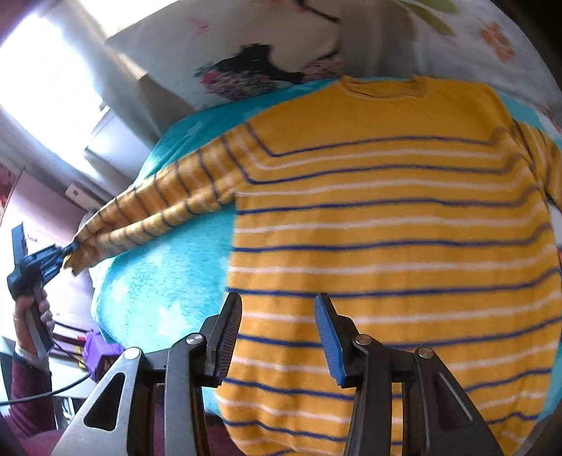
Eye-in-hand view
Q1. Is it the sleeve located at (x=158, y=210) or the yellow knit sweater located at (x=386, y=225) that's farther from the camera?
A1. The sleeve is the farther one.

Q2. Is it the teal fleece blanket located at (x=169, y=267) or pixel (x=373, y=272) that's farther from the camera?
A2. The teal fleece blanket located at (x=169, y=267) is the farther one.

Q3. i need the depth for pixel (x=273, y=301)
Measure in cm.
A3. About 17.7 centimetres.

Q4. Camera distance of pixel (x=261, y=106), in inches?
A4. Estimated at 12.2 inches.

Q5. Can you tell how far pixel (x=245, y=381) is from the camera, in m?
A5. Looks like 0.156 metres.

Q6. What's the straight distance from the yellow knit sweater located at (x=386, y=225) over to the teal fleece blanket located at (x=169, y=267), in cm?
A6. It's about 25.1 centimetres.

